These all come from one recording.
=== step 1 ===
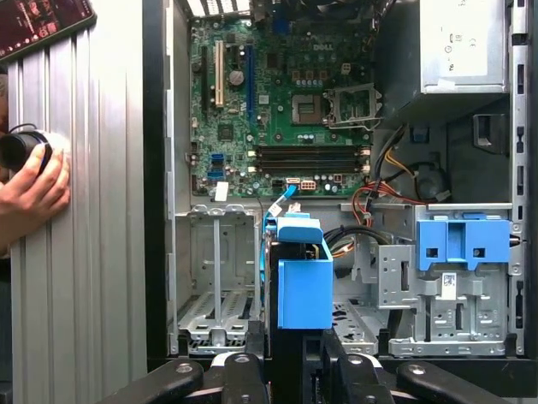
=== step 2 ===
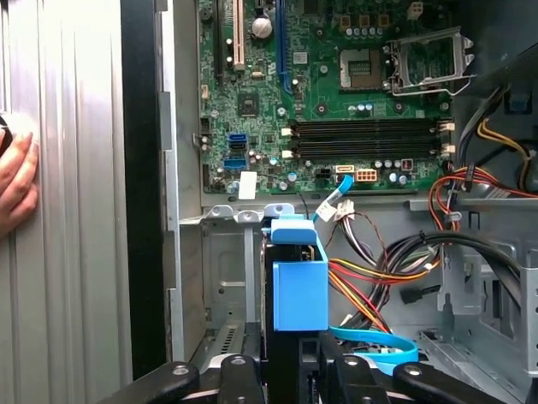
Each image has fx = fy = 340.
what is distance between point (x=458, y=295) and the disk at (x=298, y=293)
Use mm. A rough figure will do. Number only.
227

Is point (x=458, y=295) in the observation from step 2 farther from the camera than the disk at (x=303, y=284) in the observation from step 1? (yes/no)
yes

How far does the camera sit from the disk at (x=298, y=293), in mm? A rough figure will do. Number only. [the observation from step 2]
122

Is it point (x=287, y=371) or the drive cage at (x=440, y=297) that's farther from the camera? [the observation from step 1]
drive cage at (x=440, y=297)

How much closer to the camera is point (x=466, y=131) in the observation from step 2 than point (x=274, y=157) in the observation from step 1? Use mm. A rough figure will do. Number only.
137

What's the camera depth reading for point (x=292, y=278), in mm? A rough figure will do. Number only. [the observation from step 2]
122

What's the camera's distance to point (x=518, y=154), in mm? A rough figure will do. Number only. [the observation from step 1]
304

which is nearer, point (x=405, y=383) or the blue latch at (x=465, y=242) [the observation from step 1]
point (x=405, y=383)

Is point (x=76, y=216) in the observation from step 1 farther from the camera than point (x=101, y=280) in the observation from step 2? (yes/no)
yes

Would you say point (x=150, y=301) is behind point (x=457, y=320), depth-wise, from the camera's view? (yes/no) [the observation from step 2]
no

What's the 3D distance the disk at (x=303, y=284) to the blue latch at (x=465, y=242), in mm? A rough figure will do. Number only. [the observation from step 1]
243

